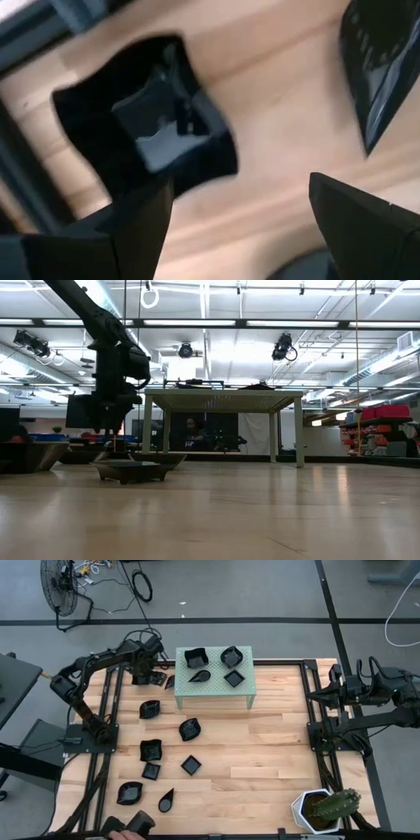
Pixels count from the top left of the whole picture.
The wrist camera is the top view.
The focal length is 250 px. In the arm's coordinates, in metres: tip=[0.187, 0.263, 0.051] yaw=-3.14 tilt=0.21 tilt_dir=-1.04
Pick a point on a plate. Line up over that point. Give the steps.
Plate: at (145, 133)
Where the gripper would land: (245, 155)
Error right in the picture ≈ -0.067 m
Error up in the picture ≈ 0.016 m
Picture right, in the arm's axes = (cos(yaw), sin(yaw)) = (cos(-3.14), sin(-3.14)) = (-1.000, -0.002)
Picture up, in the arm's axes = (-sin(yaw), cos(yaw)) = (0.002, -1.000)
Move = error right × picture right + error up × picture up = -0.067 × (-1.000, -0.002) + 0.016 × (0.002, -1.000) = (0.067, -0.016) m
Goal = tip + move = (0.187, 0.263) + (0.067, -0.016) = (0.254, 0.247) m
Distance to move = √(0.067² + (-0.016)²) = 0.069 m
Already lined up (within 0.02 m)? 0.069 ≥ 0.02, so no
